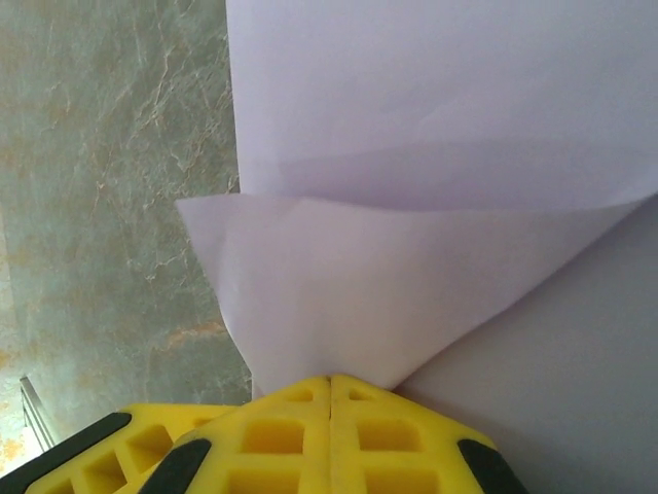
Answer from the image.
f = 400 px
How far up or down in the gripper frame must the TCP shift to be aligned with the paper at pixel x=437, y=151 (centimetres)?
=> up: 5.6cm
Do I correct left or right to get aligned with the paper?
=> right
